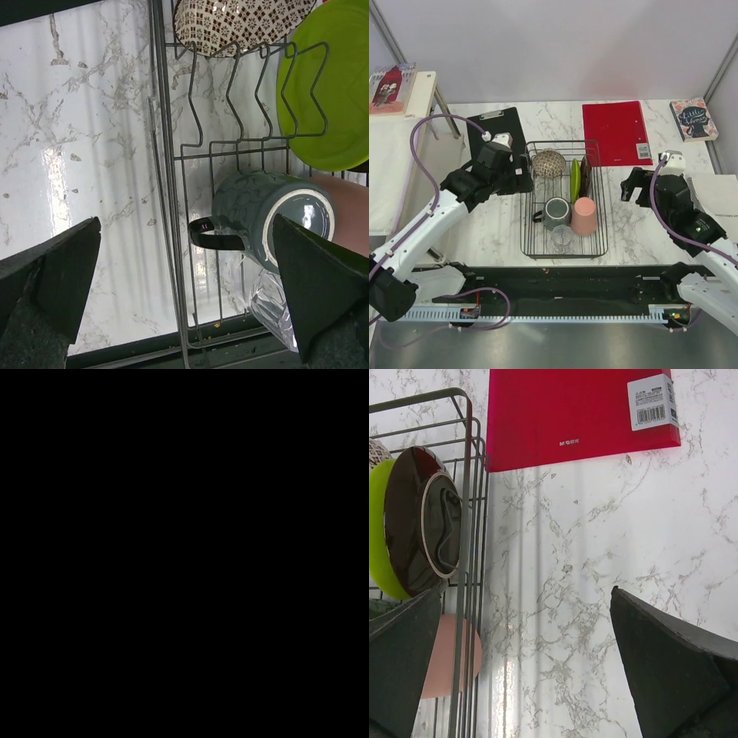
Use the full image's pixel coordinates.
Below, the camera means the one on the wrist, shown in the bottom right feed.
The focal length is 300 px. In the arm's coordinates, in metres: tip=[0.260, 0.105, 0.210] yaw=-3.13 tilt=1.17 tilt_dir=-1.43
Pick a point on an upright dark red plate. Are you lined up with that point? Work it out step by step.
Upright dark red plate: pixel (411, 522)
Where the gripper would land if lowered vertically: (576, 620)
Gap right in the image: about -0.124 m
Gap up in the image: about 0.079 m
Image right, in the arm's axes = (cos(yaw), sin(yaw)) = (cos(-3.13), sin(-3.13)) = (-1.000, -0.012)
Image up, in the arm's axes = (-sin(yaw), cos(yaw)) = (0.012, -1.000)
Move = gap right * image right + gap up * image up = -0.124 * (-1.000, -0.012) + 0.079 * (0.012, -1.000) = (0.125, -0.078) m
Goal = tip + move = (0.260, 0.105) + (0.125, -0.078) = (0.385, 0.027) m
Distance to move = sqrt(0.125^2 + (-0.078)^2) = 0.147 m
Lined up (within 0.02 m)? 0.147 >= 0.02, so no
